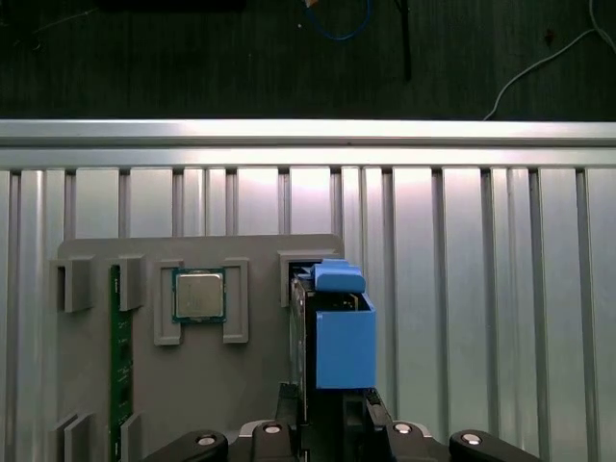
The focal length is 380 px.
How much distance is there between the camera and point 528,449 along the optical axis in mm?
294

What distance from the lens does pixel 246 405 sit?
0.276 metres

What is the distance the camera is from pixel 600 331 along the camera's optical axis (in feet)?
0.988

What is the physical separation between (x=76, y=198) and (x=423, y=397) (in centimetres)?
30.1

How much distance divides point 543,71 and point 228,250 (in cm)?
131.3

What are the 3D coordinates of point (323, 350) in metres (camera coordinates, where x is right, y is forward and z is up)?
(0.005, 0.128, -0.039)

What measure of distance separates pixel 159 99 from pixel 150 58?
0.125m

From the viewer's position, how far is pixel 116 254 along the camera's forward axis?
0.274m

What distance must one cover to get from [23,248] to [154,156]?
11.6 centimetres

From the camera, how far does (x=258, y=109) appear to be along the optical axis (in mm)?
1091

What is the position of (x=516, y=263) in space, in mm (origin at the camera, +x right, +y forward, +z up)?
(165, 299, -22)

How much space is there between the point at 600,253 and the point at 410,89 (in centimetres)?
94.5

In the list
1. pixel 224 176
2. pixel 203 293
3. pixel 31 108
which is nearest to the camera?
pixel 203 293

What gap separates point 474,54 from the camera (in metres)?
1.163

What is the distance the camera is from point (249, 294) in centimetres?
27.9

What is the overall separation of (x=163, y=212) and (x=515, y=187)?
10.86 inches

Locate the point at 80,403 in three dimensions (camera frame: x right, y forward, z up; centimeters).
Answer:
(-16.2, 26.8, -12.0)

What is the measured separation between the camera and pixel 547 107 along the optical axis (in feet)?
3.843

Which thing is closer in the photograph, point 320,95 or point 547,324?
point 547,324

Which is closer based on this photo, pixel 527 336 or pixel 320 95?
pixel 527 336

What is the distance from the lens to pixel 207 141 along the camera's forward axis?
28.9 centimetres

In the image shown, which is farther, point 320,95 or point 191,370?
point 320,95

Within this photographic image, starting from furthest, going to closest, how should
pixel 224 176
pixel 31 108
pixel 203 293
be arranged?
pixel 31 108
pixel 224 176
pixel 203 293
